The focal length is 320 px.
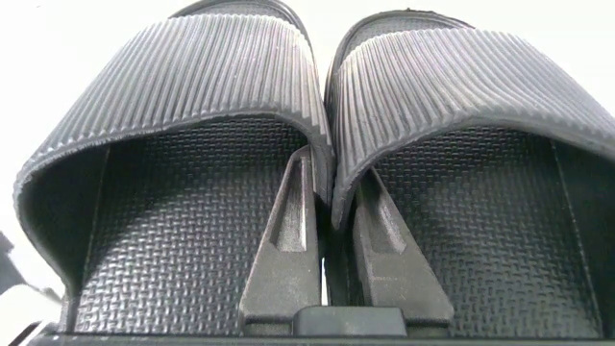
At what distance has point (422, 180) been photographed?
0.430ft

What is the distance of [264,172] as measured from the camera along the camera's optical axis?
135mm

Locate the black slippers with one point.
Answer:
(203, 144)

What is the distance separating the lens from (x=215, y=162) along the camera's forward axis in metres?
0.136

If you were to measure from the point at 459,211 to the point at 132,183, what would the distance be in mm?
133

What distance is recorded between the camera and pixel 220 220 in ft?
0.401

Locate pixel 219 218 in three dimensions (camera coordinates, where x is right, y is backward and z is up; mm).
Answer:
(-34, -123, -18)

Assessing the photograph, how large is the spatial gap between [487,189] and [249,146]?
0.104m

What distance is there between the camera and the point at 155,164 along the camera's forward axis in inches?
5.24

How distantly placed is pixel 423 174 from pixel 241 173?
0.077 metres

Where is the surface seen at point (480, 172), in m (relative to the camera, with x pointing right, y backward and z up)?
(0.076, -0.137, 0.000)

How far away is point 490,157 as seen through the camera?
13.4 cm

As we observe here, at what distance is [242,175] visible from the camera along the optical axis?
0.443 feet

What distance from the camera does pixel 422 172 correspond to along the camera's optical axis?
131 mm
